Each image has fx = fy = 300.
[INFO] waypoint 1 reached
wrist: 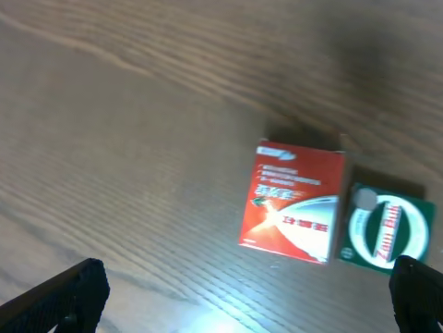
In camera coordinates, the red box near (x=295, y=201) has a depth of 236 millimetres.
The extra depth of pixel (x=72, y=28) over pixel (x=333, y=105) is 73 millimetres.
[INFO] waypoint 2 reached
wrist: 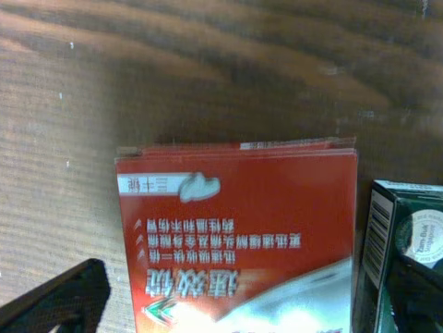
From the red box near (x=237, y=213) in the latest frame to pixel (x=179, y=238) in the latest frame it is 20 millimetres.
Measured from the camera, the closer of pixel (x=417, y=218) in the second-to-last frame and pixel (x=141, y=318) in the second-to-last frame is pixel (x=417, y=218) in the second-to-last frame.
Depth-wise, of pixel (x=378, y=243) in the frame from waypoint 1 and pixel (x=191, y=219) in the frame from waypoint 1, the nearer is pixel (x=378, y=243) in the frame from waypoint 1.
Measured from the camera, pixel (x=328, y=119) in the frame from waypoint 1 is 269 millimetres away.
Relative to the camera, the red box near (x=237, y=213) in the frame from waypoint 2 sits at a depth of 87 millimetres.
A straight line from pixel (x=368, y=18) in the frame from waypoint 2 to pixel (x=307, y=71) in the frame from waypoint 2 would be 27 millimetres long.
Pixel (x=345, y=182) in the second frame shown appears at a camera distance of 82 millimetres.
